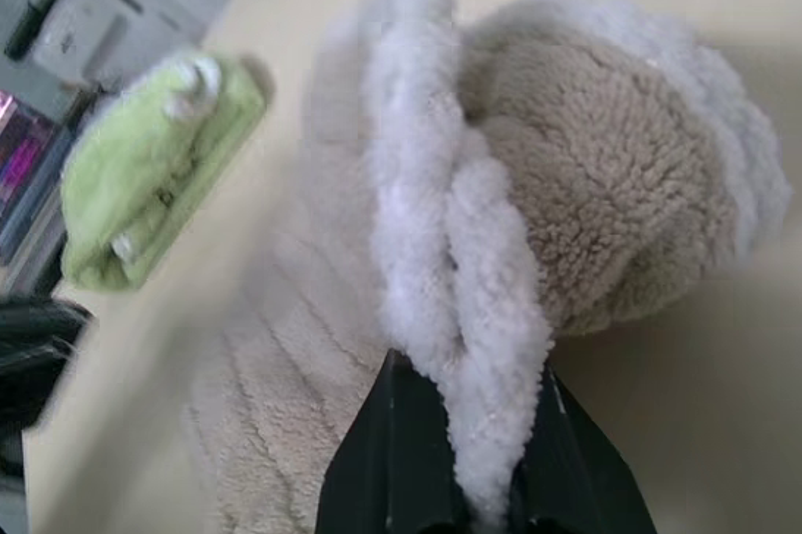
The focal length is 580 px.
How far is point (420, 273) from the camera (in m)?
0.067
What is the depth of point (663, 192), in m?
0.078
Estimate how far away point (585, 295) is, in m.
0.082
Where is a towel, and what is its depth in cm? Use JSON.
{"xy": [148, 160], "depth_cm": 34.6}
